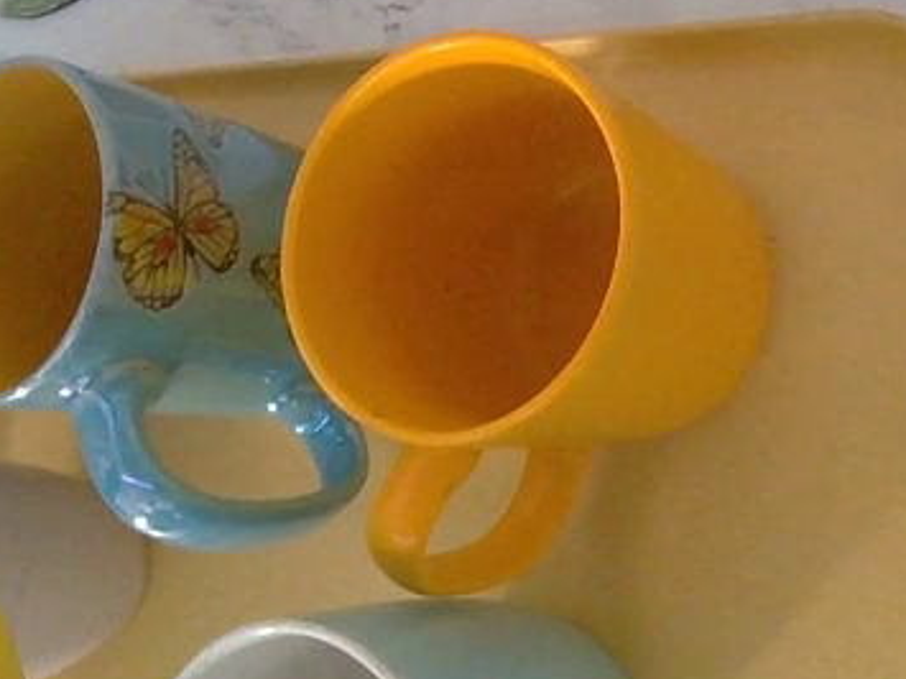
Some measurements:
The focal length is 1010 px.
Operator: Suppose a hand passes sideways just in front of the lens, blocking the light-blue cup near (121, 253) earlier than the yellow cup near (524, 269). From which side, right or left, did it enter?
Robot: left
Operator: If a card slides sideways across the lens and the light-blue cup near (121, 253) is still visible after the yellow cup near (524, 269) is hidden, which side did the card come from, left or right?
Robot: right
